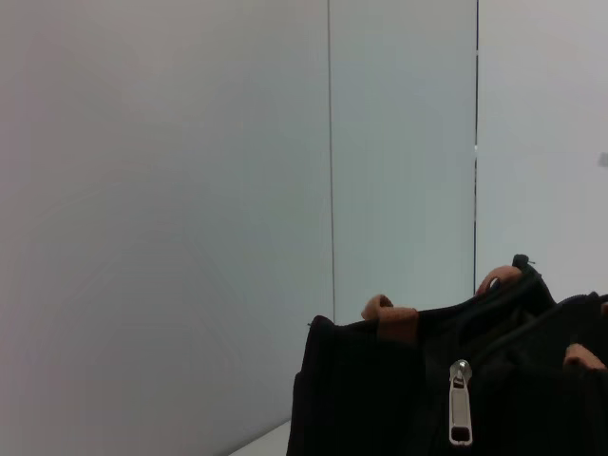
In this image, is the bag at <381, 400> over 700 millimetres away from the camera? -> no
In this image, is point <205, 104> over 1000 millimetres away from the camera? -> no
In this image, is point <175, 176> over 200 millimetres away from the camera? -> yes
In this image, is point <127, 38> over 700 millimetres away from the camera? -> no
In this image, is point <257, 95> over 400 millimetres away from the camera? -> yes
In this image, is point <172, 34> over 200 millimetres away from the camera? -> yes
